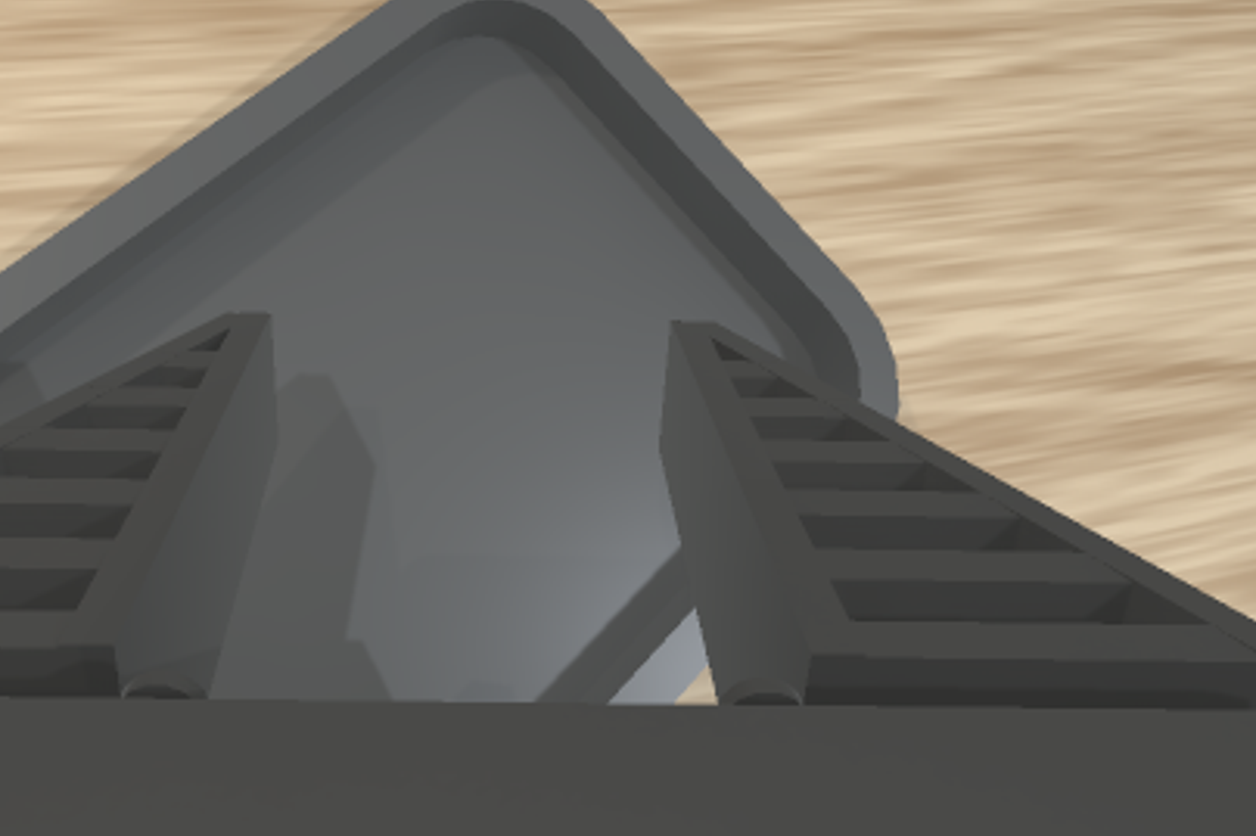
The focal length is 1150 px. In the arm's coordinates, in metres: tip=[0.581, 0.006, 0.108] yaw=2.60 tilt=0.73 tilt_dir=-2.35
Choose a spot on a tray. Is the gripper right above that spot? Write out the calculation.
Tray: pixel (424, 346)
Spot straight below the gripper: (394, 456)
Offset right in the picture: about 0.004 m
Offset up in the picture: about 0.018 m
Picture right, in the arm's axes = (cos(yaw), sin(yaw)) = (cos(2.60), sin(2.60)) = (-0.857, 0.516)
Picture up, in the arm's axes = (-sin(yaw), cos(yaw)) = (-0.516, -0.857)
Move = offset right * picture right + offset up * picture up = 0.004 * (-0.857, 0.516) + 0.018 * (-0.516, -0.857) = (-0.013, -0.013) m
New position = tip + move = (0.581, 0.006) + (-0.013, -0.013) = (0.568, -0.007) m
Distance to move = sqrt((-0.013)^2 + (-0.013)^2) = 0.018 m
Lined up (within 0.02 m)? 0.018 < 0.02, so yes
